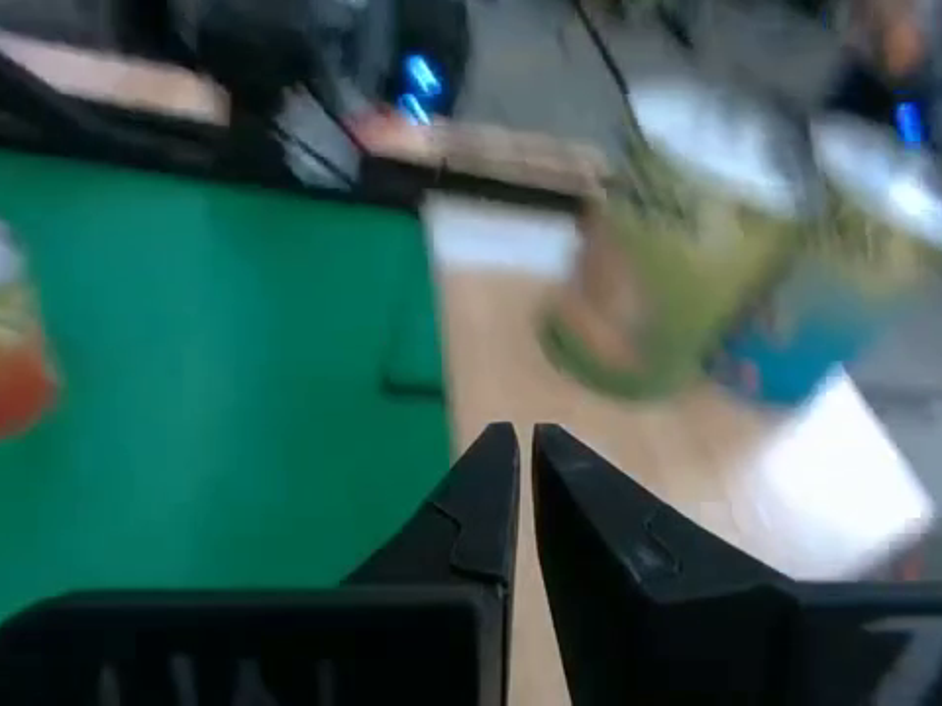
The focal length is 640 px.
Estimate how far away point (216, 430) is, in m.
0.366
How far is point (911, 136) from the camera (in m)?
2.815
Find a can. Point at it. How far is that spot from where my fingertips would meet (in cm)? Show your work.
Where the fingertips would meet: pixel (541, 458), depth: about 10.9 cm
Can: pixel (905, 216), depth: about 21.9 cm
Forward = object depth - fingertip depth = 21.9 - 10.9 = 11.0 cm
Right of the fingertips: about 13.6 cm
Down from the fingertips: about -6.4 cm
Distance = sqrt(forward^2 + right^2 + down^2) = sqrt(11.0^2 + 13.6^2 + (-6.4)^2) = 18.6 cm
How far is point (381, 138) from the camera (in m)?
0.607
